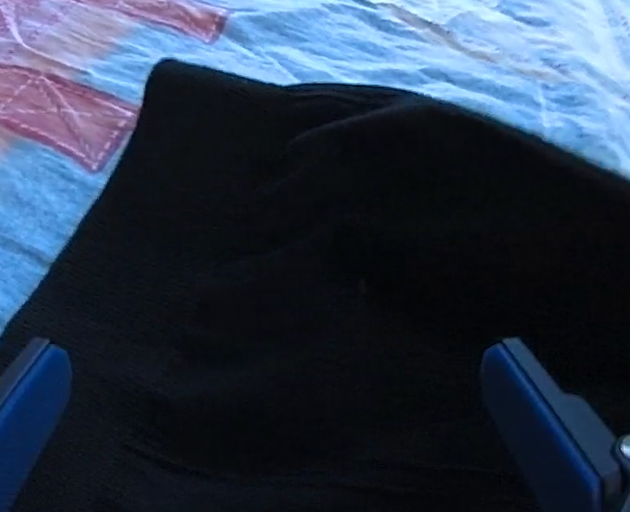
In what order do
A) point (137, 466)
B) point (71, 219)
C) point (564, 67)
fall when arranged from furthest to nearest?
1. point (564, 67)
2. point (71, 219)
3. point (137, 466)

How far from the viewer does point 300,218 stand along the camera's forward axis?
6.69 inches

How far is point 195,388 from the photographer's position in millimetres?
146

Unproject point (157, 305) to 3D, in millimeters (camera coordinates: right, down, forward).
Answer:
(-52, 17, 161)

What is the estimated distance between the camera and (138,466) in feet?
0.432

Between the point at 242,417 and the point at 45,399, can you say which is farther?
the point at 242,417

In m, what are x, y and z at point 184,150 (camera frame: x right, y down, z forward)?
(-0.051, -0.041, 0.185)

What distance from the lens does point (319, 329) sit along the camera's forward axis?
0.159 metres

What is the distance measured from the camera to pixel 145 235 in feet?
0.568

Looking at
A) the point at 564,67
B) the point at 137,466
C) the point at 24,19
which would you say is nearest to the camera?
the point at 137,466

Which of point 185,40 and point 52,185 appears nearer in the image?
point 52,185

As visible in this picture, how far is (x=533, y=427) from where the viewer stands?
8.5 centimetres

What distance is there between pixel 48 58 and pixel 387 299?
221 mm

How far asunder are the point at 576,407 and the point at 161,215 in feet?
0.489

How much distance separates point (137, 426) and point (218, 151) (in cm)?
10.4

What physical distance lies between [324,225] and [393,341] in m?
0.044

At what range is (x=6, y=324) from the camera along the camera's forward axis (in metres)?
0.147

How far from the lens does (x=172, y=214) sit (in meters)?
0.177

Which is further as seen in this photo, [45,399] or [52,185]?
[52,185]

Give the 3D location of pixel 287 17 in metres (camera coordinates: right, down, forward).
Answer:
(-0.016, -0.155, 0.297)

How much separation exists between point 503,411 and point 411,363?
0.058 meters

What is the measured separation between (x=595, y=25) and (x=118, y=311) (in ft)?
1.531

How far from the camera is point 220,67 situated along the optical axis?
0.838 ft
